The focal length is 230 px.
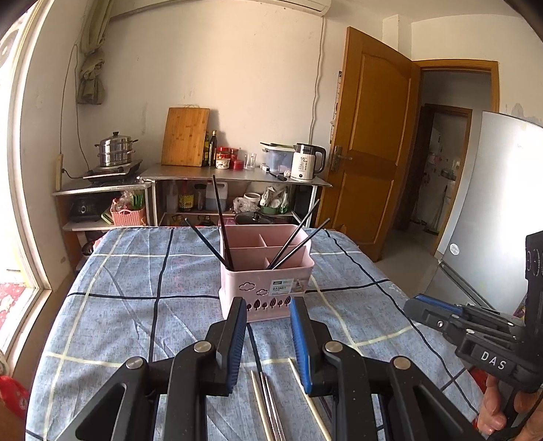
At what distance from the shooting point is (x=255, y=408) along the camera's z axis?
213 mm

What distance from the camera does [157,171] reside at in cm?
127.3

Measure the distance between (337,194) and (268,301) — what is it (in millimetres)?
1394

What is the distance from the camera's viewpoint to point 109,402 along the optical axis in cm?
3.9

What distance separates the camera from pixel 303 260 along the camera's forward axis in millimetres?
399

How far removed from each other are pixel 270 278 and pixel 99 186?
1264 mm

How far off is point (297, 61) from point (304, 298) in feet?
5.862

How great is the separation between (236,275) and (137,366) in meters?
0.266

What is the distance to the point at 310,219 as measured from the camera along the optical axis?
1.535 metres

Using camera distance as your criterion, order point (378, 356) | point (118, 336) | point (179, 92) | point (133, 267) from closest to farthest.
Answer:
point (118, 336) → point (378, 356) → point (133, 267) → point (179, 92)

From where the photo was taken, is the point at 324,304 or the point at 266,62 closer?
the point at 324,304

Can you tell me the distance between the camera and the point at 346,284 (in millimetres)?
496

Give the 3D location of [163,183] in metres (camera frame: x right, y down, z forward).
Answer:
(-0.746, -0.271, 1.448)

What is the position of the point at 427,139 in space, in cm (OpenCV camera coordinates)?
(228.0, -127.0, 261.1)

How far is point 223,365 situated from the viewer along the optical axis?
66 mm

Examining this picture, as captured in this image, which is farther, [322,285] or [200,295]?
[322,285]

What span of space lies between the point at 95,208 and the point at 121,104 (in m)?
0.798

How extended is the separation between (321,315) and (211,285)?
224 millimetres

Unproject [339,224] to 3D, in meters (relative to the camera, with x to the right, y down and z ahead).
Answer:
(0.533, 0.025, 1.739)

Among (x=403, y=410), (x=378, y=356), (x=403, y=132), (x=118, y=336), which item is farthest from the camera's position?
(x=403, y=132)

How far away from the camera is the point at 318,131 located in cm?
176.7

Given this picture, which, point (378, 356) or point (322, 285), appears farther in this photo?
point (322, 285)

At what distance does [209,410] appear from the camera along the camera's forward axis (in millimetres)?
200
